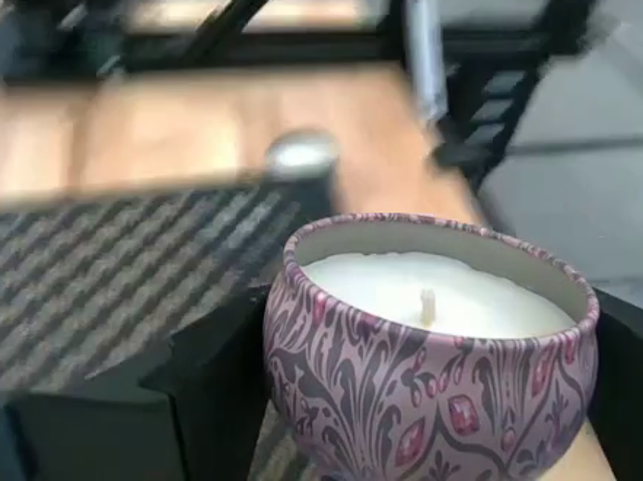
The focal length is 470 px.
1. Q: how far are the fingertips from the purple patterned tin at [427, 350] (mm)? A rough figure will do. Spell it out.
Forty-one millimetres.
